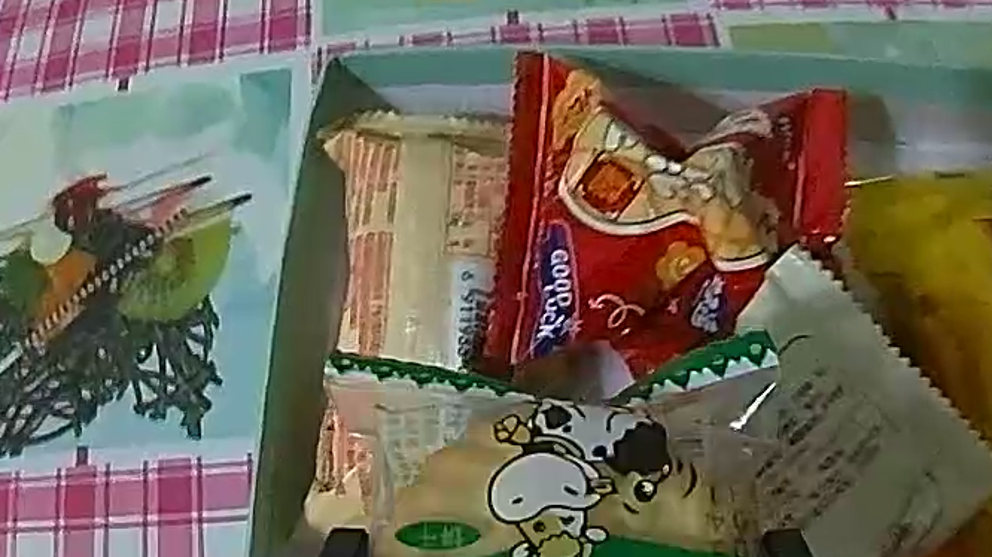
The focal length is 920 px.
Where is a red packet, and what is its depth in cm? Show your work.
Location: (639, 246)
Edge pixels: (506, 211), (821, 245)
Span in pixels = √((821 - 506)² + (245 - 211)²) = 317 px
Actual span ≈ 6.8 cm
Distance from the camera = focal length · actual span / span in pixels = 920 · 6.8 / 317 = 19.7 cm
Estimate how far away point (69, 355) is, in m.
0.219
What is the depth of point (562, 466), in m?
0.112
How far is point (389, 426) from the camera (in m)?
0.118
